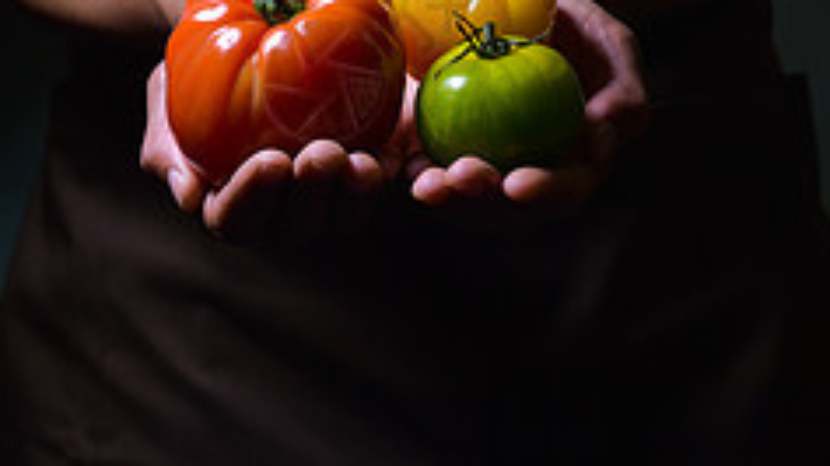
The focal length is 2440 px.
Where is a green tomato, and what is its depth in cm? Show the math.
Pixel: (499, 103)
Edges: (415, 103), (583, 103)
Size in the image = 583 − 415 = 168 px
Physical size ≈ 7.2 cm
Distance from the camera = focal length × physical size / size in the image = 2440 × 7.2 / 168 = 104.6 cm
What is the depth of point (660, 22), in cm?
118.9
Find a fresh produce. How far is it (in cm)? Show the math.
Pixel: (285, 57)
Edges: (169, 117), (386, 5)
Size in the image = √((386 − 169)² + (117 − 5)²) = 244 px
Physical size ≈ 10.6 cm
Distance from the camera = focal length × physical size / size in the image = 2440 × 10.6 / 244 = 106.0 cm
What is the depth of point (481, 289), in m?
1.141
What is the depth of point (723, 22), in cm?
120.5
